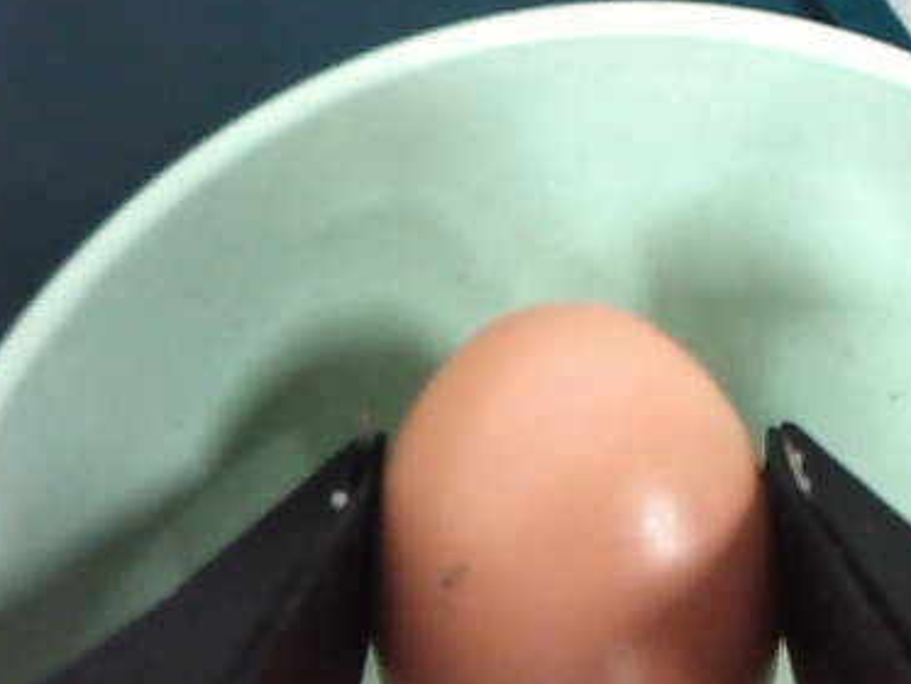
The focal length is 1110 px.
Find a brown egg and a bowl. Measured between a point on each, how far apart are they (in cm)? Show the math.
Brown egg: pixel (580, 614), depth ≈ 9.4 cm
Bowl: pixel (904, 272), depth ≈ 13.5 cm
Difference in the image plane ≈ 4.7 cm
Depth difference = 13.5 - 9.4 = 4.1 cm
Distance = √(difference in the image plane² + depth difference²) = √(4.7² + 4.1²) = 6.2 cm
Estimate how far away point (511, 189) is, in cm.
13.0
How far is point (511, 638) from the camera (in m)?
0.09
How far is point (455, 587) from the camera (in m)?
0.10
